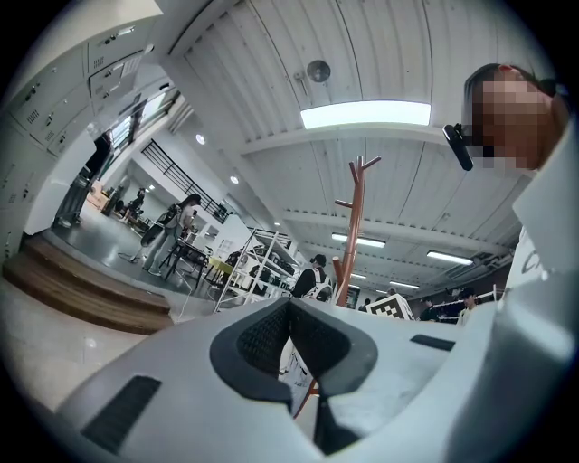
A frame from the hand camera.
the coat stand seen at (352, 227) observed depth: 0.43 m.
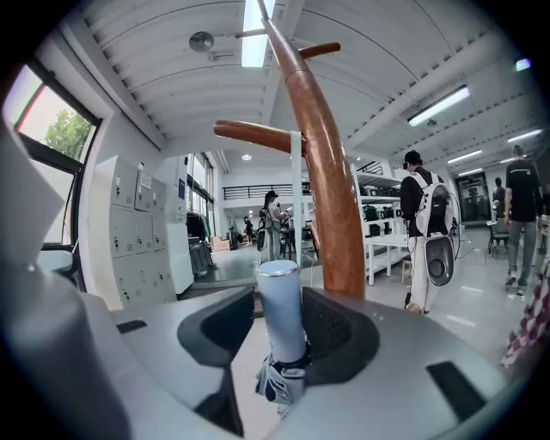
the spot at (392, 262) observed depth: 2.04 m.
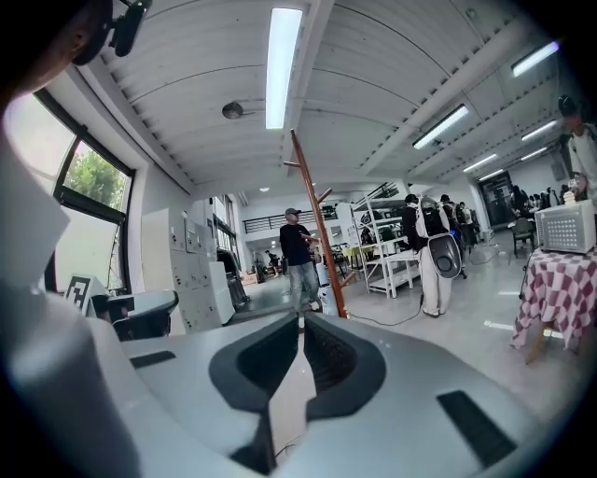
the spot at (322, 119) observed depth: 1.62 m.
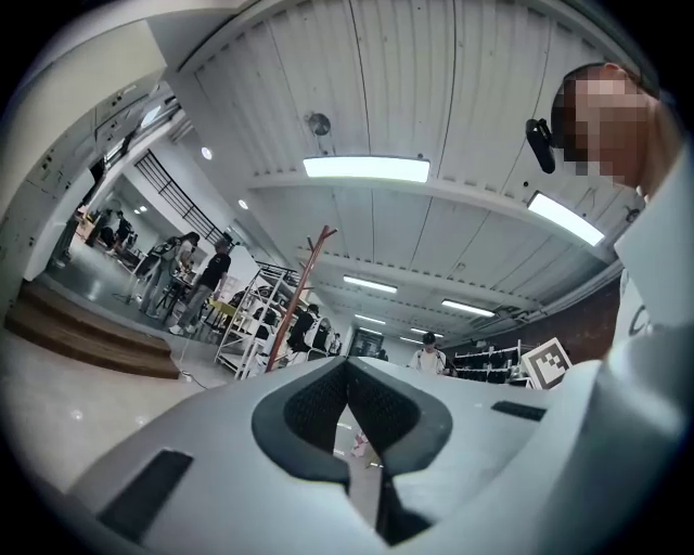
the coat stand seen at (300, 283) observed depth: 0.83 m.
